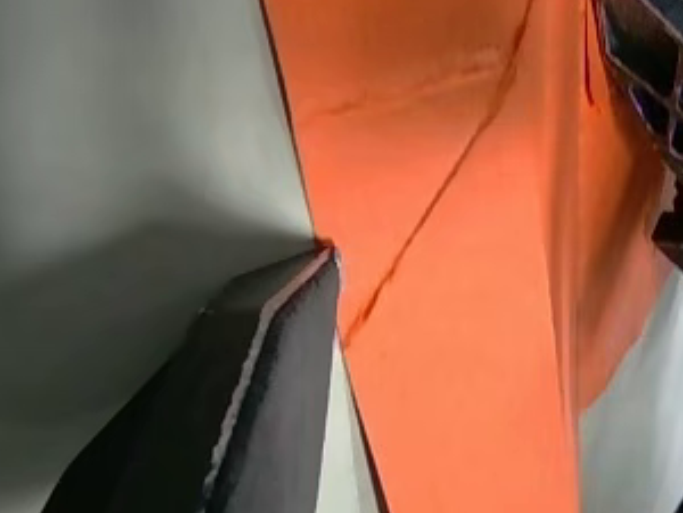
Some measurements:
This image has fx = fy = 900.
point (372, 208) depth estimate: 10 cm
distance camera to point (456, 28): 10 cm
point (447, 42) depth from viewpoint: 10 cm
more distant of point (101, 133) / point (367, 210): Point (367, 210)
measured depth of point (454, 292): 12 cm
